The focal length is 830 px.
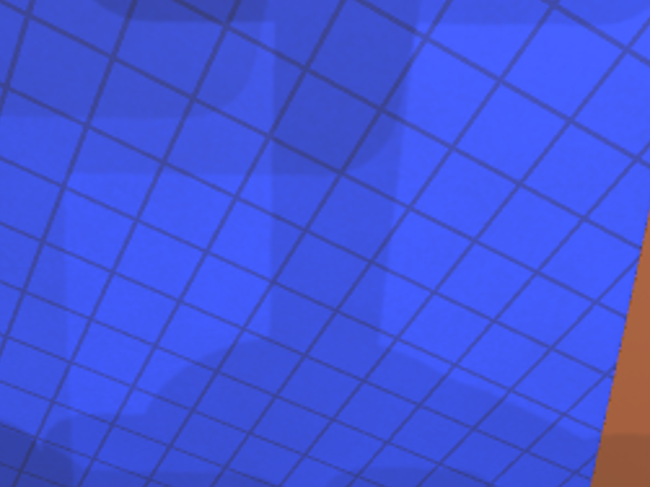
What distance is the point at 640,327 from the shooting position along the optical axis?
4.27 inches

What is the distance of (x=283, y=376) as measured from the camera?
0.390 feet

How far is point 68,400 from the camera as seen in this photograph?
125 millimetres

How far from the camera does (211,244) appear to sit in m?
0.107
